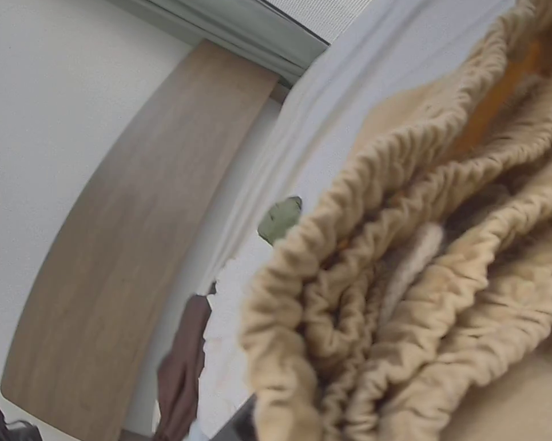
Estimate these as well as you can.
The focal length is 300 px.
The difference in camera distance, pixel 200,313 minus pixel 217,416, is 207 mm.
The straight-line distance between pixel 214,379 and pixel 217,416 is 43 mm.
For pixel 181,227 versus pixel 289,160, closer to the camera is pixel 289,160.
From where the picture was taken, pixel 147,69 is about 1146 mm away.
